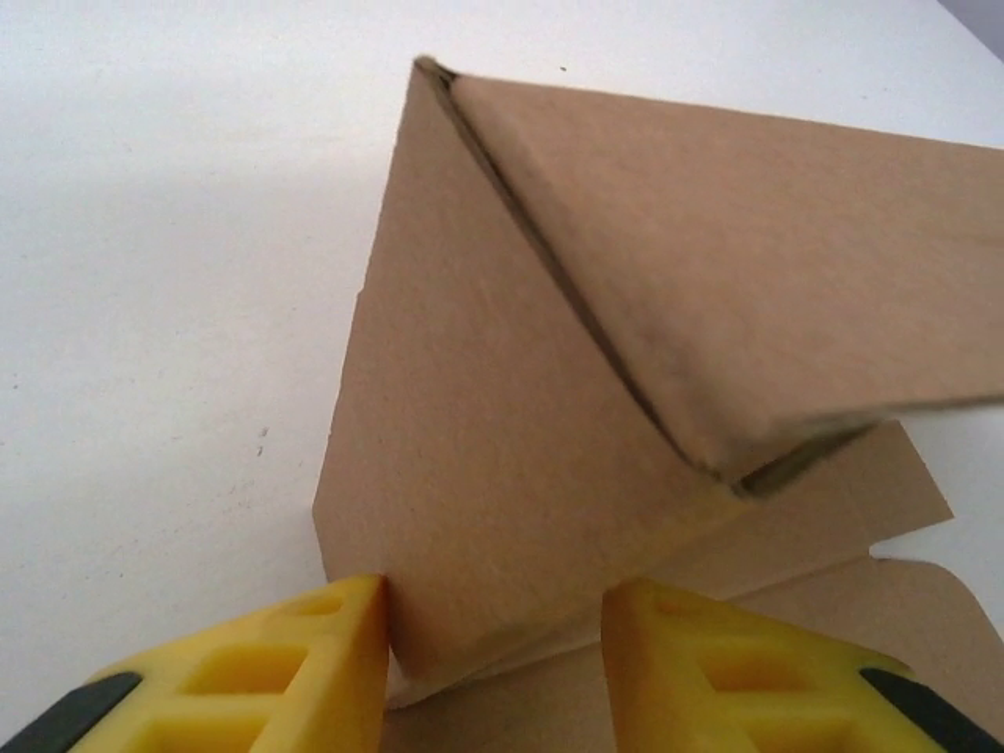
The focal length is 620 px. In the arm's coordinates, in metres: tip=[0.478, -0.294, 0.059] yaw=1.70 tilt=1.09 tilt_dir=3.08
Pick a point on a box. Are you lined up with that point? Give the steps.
Box: pixel (650, 322)
Spot straight below the gripper: (509, 604)
Error right in the image ≈ -0.010 m (measured parallel to the ground, though from here the point appears right of the landing spot)
Error up in the image ≈ 0.006 m
Image right, in the arm's axes = (cos(yaw), sin(yaw)) = (cos(1.70), sin(1.70)) = (-0.129, 0.992)
Image up, in the arm's axes = (-sin(yaw), cos(yaw)) = (-0.992, -0.129)
Move = error right · image right + error up · image up = -0.010 · (-0.129, 0.992) + 0.006 · (-0.992, -0.129) = (-0.005, -0.011) m
New position = tip + move = (0.478, -0.294) + (-0.005, -0.011) = (0.473, -0.305) m
Length of the move = √((-0.005)² + (-0.011)²) = 0.012 m
Lined up (within 0.02 m)? 0.012 < 0.02, so yes
